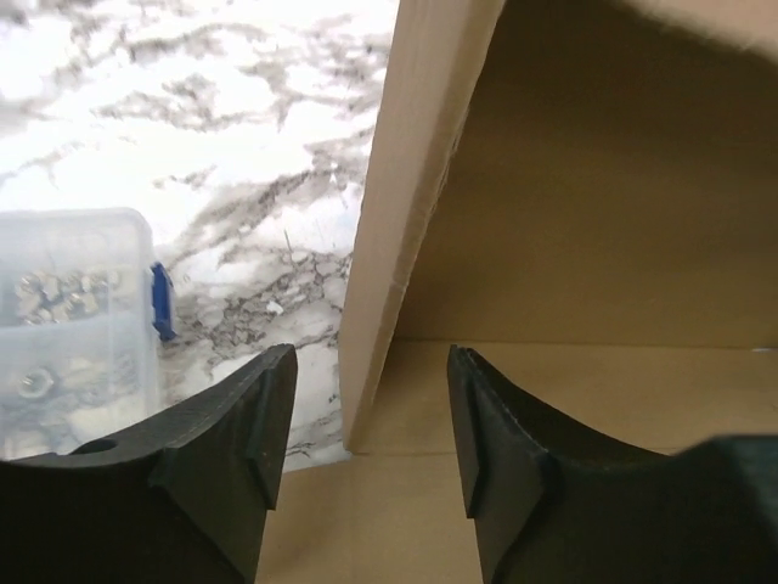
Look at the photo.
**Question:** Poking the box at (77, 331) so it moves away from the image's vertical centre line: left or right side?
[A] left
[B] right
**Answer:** B

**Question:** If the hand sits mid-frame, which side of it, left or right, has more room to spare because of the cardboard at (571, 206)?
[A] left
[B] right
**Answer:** A

